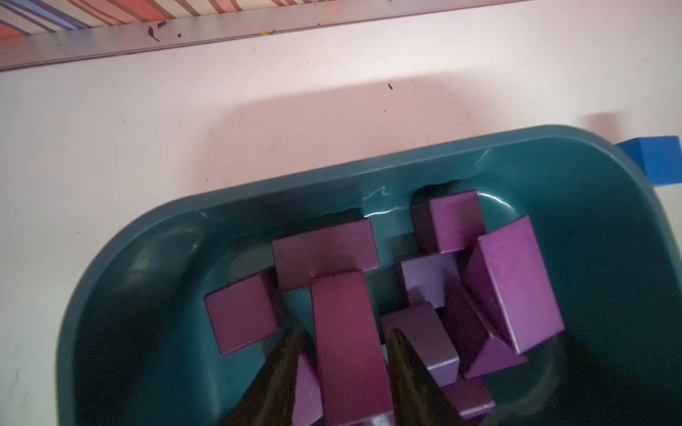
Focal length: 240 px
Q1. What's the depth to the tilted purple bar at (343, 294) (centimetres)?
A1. 12.0 cm

